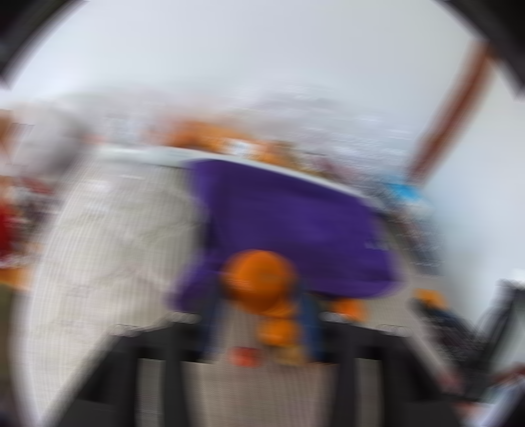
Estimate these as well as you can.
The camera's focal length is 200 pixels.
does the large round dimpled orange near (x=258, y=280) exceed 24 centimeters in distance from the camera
no
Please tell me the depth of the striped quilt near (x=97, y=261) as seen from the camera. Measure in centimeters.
approximately 19 centimeters
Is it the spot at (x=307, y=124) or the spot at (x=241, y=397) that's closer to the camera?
the spot at (x=241, y=397)
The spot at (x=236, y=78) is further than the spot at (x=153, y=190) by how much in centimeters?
approximately 6 centimeters
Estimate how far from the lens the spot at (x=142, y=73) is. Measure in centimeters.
approximately 29 centimeters
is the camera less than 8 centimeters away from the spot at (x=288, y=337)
no
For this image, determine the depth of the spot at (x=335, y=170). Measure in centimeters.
approximately 41 centimeters
